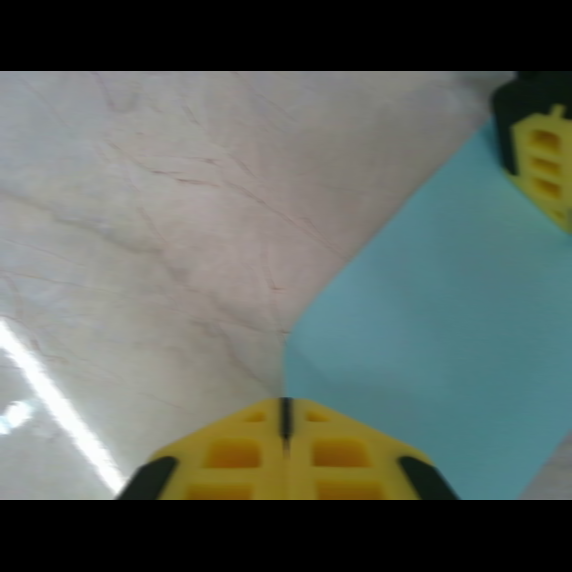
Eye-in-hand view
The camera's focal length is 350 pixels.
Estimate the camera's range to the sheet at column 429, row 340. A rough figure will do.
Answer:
121 mm.
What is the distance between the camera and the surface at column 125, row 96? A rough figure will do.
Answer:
121 mm.
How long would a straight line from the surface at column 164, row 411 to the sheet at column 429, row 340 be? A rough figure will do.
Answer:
91 mm.
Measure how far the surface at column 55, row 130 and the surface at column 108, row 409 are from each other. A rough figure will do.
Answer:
94 mm.
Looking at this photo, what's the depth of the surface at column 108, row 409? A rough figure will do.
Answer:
108 mm.
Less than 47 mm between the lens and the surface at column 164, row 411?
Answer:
No.
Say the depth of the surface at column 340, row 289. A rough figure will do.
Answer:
121 mm.
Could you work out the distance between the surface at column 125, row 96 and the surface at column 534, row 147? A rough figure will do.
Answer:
138 mm.
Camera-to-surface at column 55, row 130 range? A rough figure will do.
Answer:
117 mm.
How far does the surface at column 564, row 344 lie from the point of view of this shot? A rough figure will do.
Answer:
125 mm.
